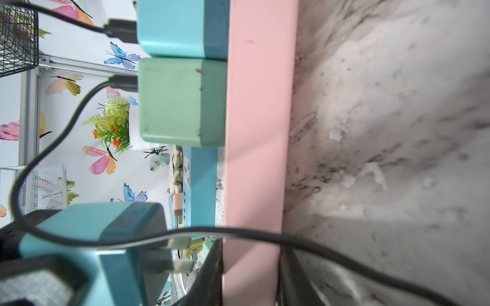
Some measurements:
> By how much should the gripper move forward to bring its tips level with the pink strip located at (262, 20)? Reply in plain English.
The pink strip located at (262, 20) lies ahead of the gripper tips, along the gripper axis, by 0.6 in.
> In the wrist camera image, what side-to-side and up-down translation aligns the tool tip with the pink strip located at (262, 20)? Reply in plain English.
Lining up the fingers on the pink strip located at (262, 20) means moving them 0.2 in right and 3.9 in up.
